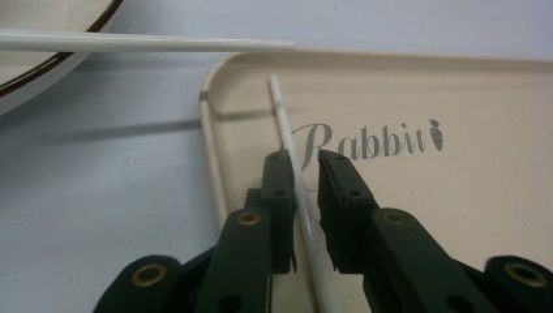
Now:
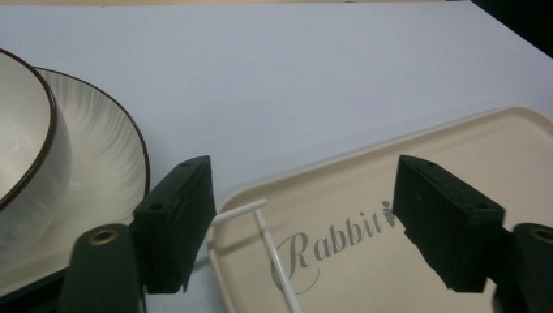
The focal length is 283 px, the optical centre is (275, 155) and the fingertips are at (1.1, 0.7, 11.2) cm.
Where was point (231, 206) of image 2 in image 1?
[238, 63]
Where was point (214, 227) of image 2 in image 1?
[213, 77]
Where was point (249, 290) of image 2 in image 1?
[245, 169]
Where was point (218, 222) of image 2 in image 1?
[219, 75]
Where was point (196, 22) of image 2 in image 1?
out of view
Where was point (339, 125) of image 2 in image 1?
[393, 28]
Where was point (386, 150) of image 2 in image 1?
[448, 65]
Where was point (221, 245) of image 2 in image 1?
[218, 109]
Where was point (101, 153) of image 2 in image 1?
out of view
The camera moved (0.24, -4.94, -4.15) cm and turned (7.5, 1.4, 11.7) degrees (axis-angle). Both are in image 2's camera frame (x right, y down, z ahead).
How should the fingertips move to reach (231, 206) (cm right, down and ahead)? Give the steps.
In image 1: (238, 63)
Lens distortion: small
With the camera's turn undone = (238, 63) rotated by (-7.5, -1.4, -11.7) degrees = (219, 112)
Parallax in y = 112 - 206 = -94 px
Pixels from centre = 112 - 155 = -43 px
Depth = (focal length · move down - pixels from centre · move ahead) / parallax = (283 · (-4.94) - (-43) · (-4.15)) / (-94) = (-1398.02 - 178.45) / (-94) = -1576.47 / (-94) = 16.8 cm
Right of the camera = (x - centre x) · depth / focal length = (231 - 275) · 16.8 / 283 = -2.6 cm
Down from the camera = (y - centre y) · depth / focal length = (206 - 155) · 16.8 / 283 = 3.0 cm
Offset = (right, down, depth) - fingertips = (-2.6, 3.0, 16.8) - (1.1, 0.7, 11.2) = (-3.7, 2.3, 5.6) cm
Between the fingers? no
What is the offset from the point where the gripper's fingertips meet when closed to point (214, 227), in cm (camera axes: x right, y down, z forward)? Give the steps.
In image 1: (213, 77)
Lens distortion: small
With the camera's turn undone = (213, 77) rotated by (-7.5, -1.4, -11.7) degrees = (197, 130)
Parallax in y = 130 - 227 = -97 px
Pixels from centre = 130 - 155 = -25 px
Depth = (focal length · move down - pixels from centre · move ahead) / parallax = (283 · (-4.94) - (-25) · (-4.15)) / (-97) = (-1398.02 - 103.75) / (-97) = -1501.77 / (-97) = 15.5 cm
Right of the camera = (x - centre x) · depth / focal length = (214 - 275) · 15.5 / 283 = -3.3 cm
Down from the camera = (y - centre y) · depth / focal length = (227 - 155) · 15.5 / 283 = 3.9 cm
Offset = (right, down, depth) - fingertips = (-3.3, 3.9, 15.5) - (1.1, 0.7, 11.2) = (-4.4, 3.2, 4.3) cm
Between the fingers? no
